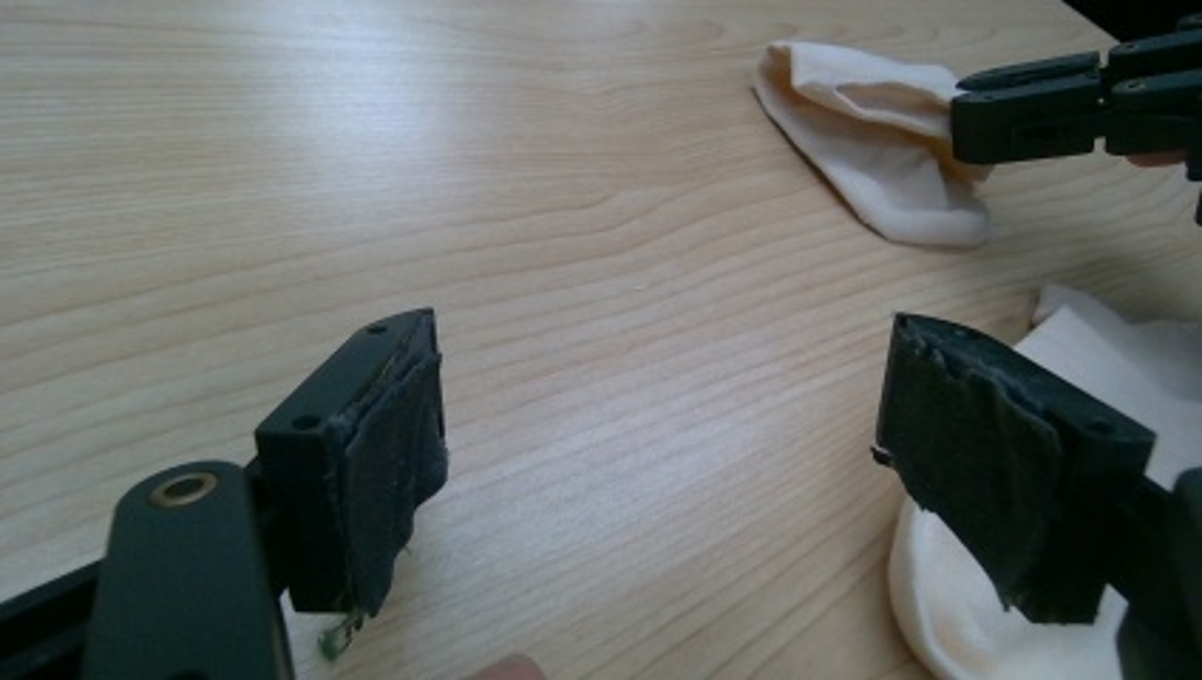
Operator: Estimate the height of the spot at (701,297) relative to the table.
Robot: Approx. 0.0 in.
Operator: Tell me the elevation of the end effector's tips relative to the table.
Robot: Approx. 1.1 in.
